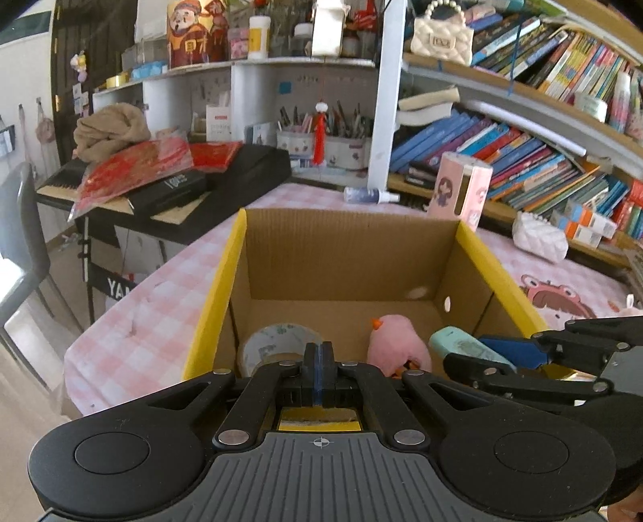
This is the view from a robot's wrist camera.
The Euclidean distance from the open cardboard box located at (346, 256) to the pink chick toy located at (396, 341) measures 11 cm.
The Euclidean distance from the spray bottle located at (369, 195) to the point at (223, 171) measures 31 cm.
The Euclidean distance from the point at (485, 331) to the tape roll located at (277, 345) measures 20 cm.
The Euclidean distance from the point at (525, 128) to the point at (253, 196) measures 62 cm.
The Euclidean distance from the point at (318, 322) to the point at (296, 472) measures 28 cm.
The z-distance from the camera to the tape roll located at (277, 345) is 28 cm.
By my estimate, the spray bottle located at (369, 195) is 59 cm from the camera.
